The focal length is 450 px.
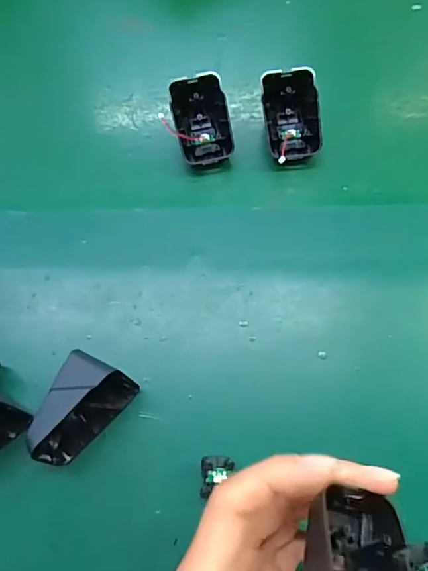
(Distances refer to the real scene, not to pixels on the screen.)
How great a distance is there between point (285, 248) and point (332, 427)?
0.13 meters

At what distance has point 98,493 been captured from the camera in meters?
0.29

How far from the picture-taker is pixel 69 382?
0.933ft

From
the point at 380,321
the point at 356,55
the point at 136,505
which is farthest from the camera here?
the point at 356,55

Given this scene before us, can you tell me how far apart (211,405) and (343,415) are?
0.09 metres

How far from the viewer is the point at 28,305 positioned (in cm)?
33.5

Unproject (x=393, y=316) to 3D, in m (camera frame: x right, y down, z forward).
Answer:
(0.125, 0.022, 0.318)

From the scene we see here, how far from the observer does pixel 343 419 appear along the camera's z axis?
0.962 ft

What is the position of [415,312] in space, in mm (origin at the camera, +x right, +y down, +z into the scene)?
(140, 19, 317)

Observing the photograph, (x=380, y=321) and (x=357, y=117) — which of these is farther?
(x=357, y=117)

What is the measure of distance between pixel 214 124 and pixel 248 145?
33 millimetres

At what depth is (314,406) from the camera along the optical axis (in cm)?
29.8

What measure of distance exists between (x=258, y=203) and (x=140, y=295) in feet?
0.39

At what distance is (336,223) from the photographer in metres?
0.35

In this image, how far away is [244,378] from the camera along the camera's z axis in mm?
307

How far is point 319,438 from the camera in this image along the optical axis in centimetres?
29.0

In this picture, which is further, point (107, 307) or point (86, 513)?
point (107, 307)

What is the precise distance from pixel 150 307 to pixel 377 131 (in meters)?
0.85

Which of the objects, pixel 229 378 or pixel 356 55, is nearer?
pixel 229 378

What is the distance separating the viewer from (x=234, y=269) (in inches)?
13.18

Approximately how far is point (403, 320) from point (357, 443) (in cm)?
9.0

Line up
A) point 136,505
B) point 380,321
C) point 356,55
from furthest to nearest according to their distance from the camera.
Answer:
point 356,55 > point 380,321 > point 136,505

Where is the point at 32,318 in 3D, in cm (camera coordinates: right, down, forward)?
(-13.3, 2.4, 33.2)
